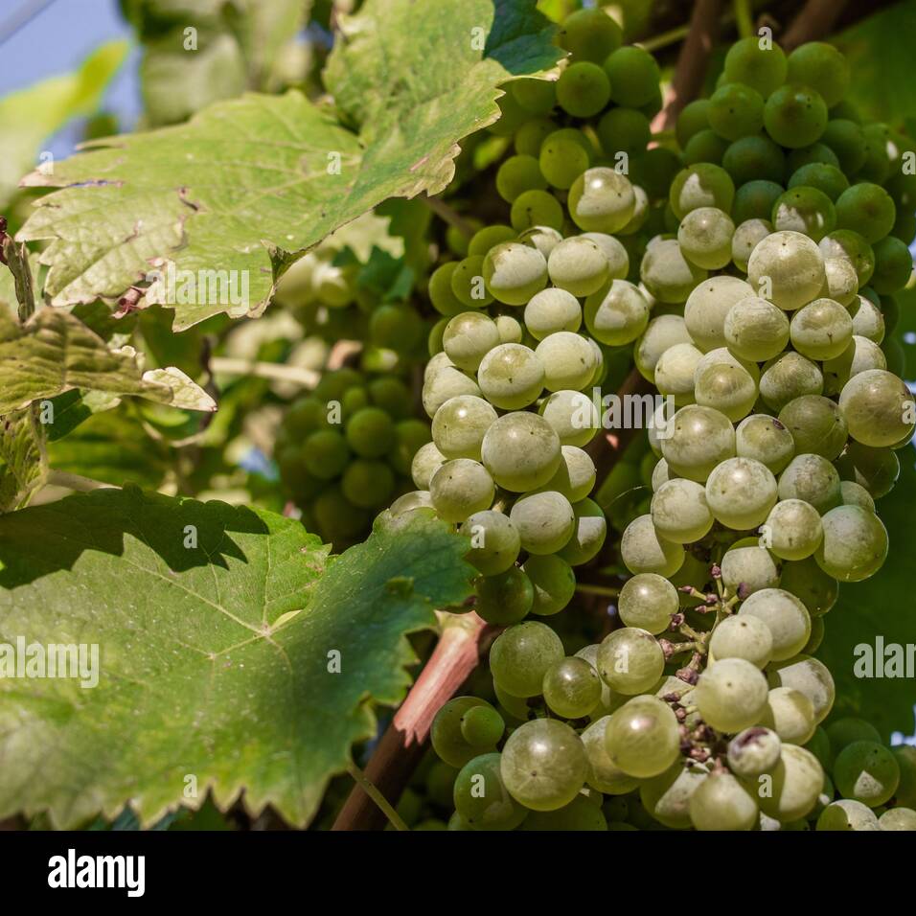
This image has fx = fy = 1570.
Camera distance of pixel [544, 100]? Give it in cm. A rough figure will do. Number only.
33
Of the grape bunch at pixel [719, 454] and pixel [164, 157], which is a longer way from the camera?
pixel [164, 157]
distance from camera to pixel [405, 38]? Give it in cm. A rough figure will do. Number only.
35
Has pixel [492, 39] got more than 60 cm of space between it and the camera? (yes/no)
No
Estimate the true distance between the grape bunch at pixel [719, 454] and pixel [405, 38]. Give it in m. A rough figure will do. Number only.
0.13
